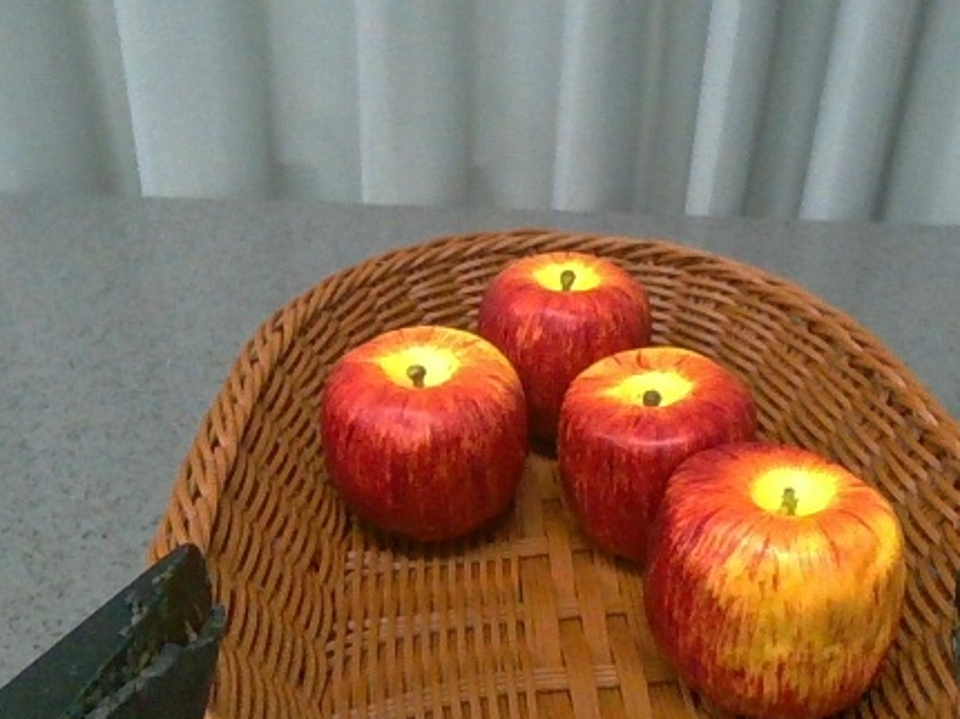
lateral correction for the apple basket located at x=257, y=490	Left
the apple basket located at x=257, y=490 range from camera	27 cm
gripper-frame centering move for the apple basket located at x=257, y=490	8 cm left / 10 cm down
